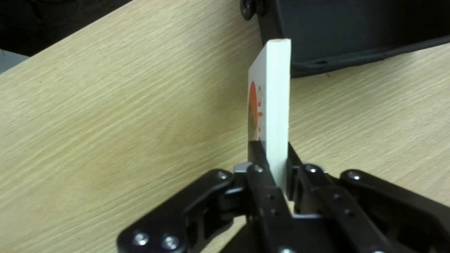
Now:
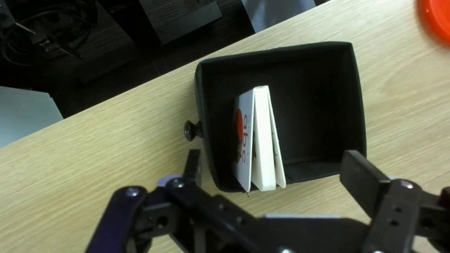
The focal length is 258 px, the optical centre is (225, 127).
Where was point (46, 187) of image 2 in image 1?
[80, 105]
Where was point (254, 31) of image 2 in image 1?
out of view
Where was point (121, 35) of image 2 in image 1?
out of view
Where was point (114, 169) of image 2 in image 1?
[156, 79]
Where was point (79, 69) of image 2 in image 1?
hidden
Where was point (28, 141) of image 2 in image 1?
[55, 50]
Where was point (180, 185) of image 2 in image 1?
on the gripper
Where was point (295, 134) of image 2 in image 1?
[371, 22]
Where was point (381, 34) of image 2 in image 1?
out of view
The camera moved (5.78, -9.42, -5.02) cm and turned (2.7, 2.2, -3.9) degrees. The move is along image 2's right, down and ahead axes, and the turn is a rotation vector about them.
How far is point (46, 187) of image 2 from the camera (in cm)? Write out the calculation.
Same point in image 1: (80, 105)
Lens distortion: small
Corrected for the turn = (80, 105) rotated by (-2.7, -2.2, 3.9) degrees = (69, 107)
Parallax in y = 107 − 187 = -80 px
Pixels from centre = 107 − 127 = -20 px
Depth = (focal length × move down − pixels from centre × move ahead) ÷ parallax = (258 × (-9.42) − (-20) × (-5.02)) ÷ (-80) = (-2430.36 − 100.4) ÷ (-80) = -2530.76 ÷ (-80) = 31.6 cm
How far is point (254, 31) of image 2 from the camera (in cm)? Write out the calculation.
Same point in image 1: out of view, so can't triangulate
Depth by eye ≈ 111.6 cm
